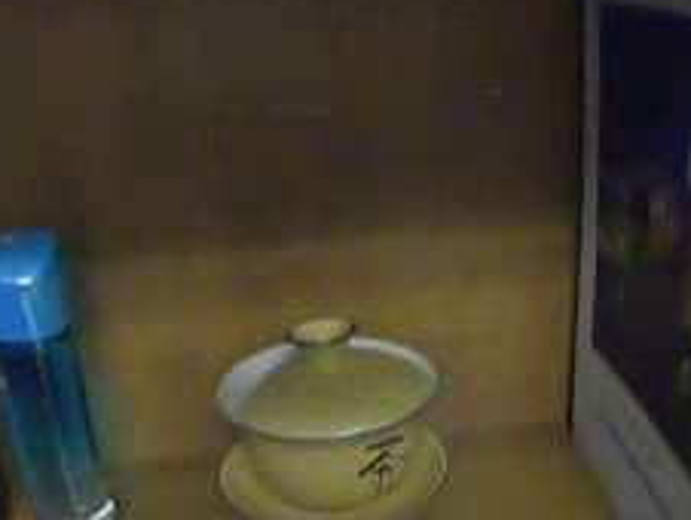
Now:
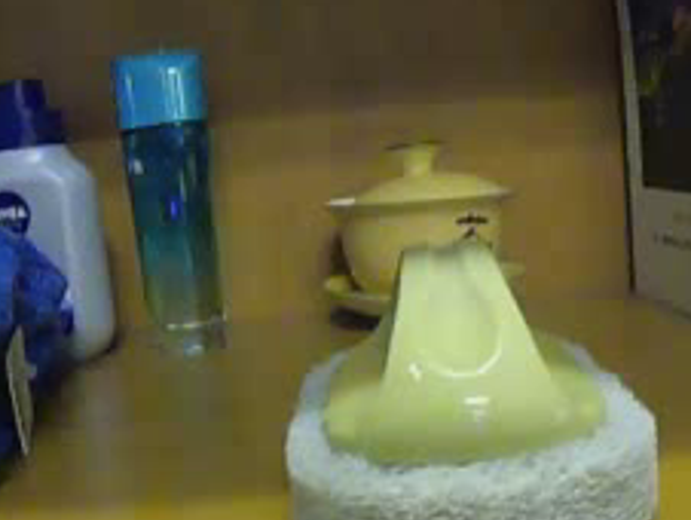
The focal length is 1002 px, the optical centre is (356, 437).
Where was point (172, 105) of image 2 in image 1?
[35, 316]
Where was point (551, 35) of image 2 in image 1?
[502, 144]
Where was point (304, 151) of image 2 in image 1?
[197, 299]
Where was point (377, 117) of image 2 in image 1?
[284, 257]
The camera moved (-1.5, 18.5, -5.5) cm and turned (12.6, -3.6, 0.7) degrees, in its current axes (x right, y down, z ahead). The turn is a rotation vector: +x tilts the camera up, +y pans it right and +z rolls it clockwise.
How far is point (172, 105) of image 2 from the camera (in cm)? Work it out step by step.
Same point in image 1: (35, 316)
Lens distortion: too large to triangulate
Depth by eye ≈ 39.4 cm
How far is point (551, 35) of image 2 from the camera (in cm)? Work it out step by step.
Same point in image 1: (502, 144)
Lens distortion: too large to triangulate
Depth by eye ≈ 46.7 cm
